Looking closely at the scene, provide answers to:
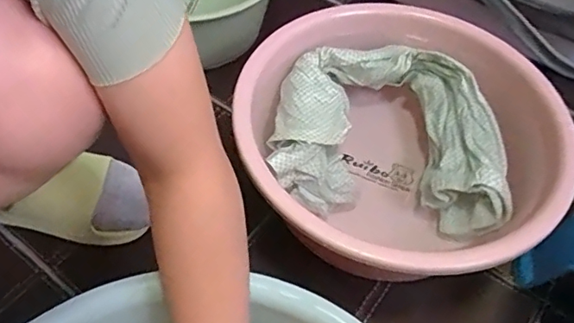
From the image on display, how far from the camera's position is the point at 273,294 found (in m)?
0.412

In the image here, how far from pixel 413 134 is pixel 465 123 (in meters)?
0.061

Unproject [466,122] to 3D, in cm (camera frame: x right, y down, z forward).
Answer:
(20.0, -4.4, 56.9)

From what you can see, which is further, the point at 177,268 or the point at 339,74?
the point at 339,74

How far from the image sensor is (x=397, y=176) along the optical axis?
583 mm

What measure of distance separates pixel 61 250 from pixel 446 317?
459 mm

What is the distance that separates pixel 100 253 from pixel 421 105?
1.337 feet

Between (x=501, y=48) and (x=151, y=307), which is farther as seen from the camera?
(x=501, y=48)

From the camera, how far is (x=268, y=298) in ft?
1.353

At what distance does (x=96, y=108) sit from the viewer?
10.93 inches

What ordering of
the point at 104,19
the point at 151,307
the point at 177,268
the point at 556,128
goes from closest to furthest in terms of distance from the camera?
the point at 104,19 < the point at 177,268 < the point at 151,307 < the point at 556,128

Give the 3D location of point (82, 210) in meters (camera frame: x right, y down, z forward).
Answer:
(-0.224, 0.053, 0.555)

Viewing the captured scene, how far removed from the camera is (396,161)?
590mm

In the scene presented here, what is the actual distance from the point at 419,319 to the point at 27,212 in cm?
48.1

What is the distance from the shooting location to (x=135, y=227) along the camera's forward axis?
0.563 meters

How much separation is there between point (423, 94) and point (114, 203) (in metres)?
0.375

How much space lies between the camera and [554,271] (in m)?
0.493

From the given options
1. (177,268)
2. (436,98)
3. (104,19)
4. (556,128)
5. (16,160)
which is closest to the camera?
(104,19)

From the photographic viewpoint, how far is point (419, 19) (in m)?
0.626

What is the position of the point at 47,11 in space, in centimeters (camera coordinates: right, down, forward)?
(-10.9, -6.8, 22.7)

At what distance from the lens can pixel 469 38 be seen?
0.614 meters

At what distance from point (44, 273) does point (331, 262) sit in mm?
314

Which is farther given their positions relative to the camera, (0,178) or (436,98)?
(436,98)
